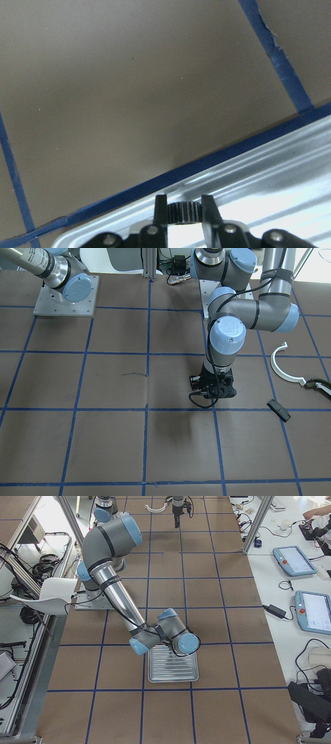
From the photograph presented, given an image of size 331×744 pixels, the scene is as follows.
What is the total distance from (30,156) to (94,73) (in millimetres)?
96

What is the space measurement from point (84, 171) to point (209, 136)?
10.7cm

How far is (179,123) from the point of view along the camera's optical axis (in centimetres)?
17.8

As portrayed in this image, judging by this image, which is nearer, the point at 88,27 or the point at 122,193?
the point at 122,193

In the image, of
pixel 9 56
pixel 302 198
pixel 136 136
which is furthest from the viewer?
pixel 9 56

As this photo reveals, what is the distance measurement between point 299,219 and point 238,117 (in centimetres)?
7.5

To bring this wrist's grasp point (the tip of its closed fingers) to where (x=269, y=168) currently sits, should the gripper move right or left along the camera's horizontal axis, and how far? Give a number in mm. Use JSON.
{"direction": "right", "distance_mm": 55}

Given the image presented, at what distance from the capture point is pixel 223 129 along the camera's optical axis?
16.8 cm

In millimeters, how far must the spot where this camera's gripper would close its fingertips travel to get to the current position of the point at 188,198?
13

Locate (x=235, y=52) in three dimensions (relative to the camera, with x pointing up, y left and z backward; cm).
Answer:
(5.1, -4.9, -17.0)

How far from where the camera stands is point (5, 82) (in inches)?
9.18

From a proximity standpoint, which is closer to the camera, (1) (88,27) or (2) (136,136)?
(2) (136,136)

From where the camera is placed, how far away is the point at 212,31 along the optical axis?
0.17m

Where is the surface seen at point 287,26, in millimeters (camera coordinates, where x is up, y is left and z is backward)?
(66, -81, -160)

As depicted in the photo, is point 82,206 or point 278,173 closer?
point 278,173

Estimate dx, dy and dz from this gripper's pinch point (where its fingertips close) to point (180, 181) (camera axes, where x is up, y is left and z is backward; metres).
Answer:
(0.016, 0.001, -0.014)

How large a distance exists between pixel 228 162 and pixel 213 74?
0.207ft

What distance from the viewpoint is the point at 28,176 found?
0.713 ft

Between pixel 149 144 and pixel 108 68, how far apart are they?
7.2 centimetres

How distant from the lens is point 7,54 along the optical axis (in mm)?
235

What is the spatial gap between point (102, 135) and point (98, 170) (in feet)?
0.09

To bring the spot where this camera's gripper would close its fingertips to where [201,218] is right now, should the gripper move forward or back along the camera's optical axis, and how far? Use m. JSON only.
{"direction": "back", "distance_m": 0.034}

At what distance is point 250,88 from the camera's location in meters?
0.17

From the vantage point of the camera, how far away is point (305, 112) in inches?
6.05

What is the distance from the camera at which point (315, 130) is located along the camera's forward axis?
146 mm

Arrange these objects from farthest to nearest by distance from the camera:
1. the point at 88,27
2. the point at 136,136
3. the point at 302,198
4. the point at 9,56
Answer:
the point at 9,56, the point at 88,27, the point at 136,136, the point at 302,198

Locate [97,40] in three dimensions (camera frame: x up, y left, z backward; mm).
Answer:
(71, 59, -204)
